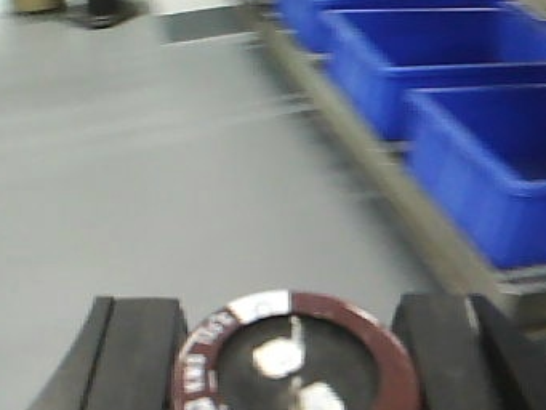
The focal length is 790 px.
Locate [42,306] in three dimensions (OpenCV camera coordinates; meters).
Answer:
(-0.494, 0.217, 1.742)

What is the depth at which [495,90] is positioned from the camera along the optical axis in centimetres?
143.9

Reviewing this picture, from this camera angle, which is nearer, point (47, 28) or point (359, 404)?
point (359, 404)

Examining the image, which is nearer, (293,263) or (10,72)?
(293,263)

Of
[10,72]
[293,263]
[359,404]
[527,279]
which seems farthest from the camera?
[10,72]

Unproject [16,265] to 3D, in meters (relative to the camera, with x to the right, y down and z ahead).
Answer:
(-0.590, 0.136, 1.863)

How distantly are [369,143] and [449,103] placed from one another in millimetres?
193

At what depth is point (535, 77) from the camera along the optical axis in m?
1.587

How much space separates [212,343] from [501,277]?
45.39 inches

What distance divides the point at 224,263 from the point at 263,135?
0.564 metres

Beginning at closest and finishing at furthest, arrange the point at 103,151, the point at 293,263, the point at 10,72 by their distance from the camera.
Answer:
the point at 293,263 < the point at 103,151 < the point at 10,72

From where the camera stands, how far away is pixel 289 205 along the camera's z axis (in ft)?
6.512

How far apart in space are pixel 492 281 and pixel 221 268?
751 mm

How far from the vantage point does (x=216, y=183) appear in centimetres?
208.2

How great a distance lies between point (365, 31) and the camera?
177.1cm

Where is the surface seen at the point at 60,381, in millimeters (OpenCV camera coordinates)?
(-27, 22, 104)

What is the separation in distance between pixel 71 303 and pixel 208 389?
67.25 inches

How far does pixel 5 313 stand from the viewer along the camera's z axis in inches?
68.35

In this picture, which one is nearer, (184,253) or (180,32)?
(184,253)

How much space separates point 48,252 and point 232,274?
1.483 feet

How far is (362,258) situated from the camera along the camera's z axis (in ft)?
5.928

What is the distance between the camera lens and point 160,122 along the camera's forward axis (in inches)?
93.10

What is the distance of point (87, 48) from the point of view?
2842 mm
